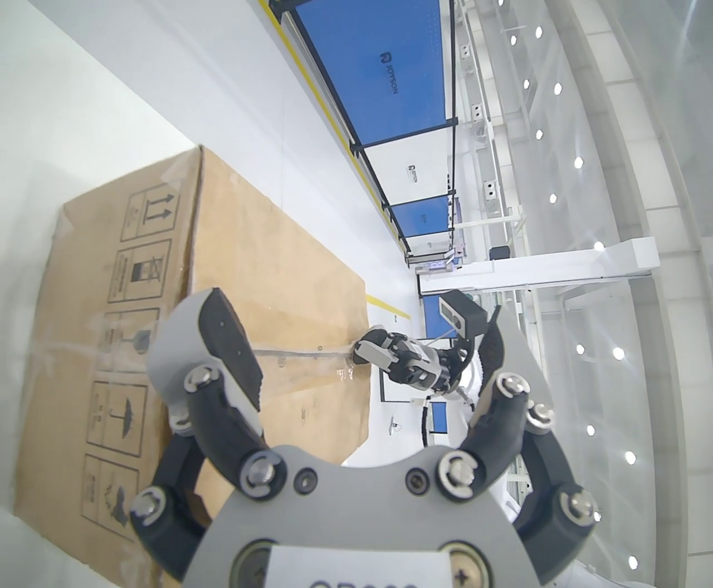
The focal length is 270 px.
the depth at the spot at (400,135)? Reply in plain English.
Close to 248 cm.
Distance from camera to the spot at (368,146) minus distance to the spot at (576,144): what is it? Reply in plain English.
Close to -183 cm.
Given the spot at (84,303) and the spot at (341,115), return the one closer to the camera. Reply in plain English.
Closer: the spot at (84,303)
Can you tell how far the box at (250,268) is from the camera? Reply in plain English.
It's roughly 17 cm from the lens.
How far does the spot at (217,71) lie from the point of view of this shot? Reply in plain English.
Somewhere near 109 cm.
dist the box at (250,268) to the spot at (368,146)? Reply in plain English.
They're about 284 cm apart.
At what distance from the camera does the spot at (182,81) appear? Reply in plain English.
Around 93 cm.
